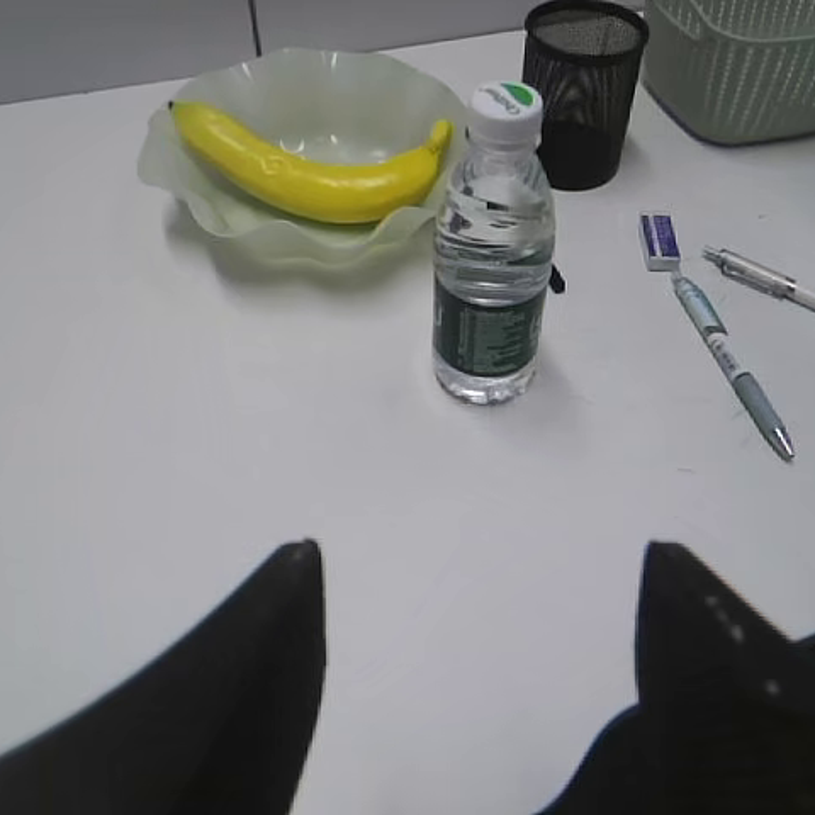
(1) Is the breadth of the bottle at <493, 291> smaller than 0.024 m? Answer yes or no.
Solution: No.
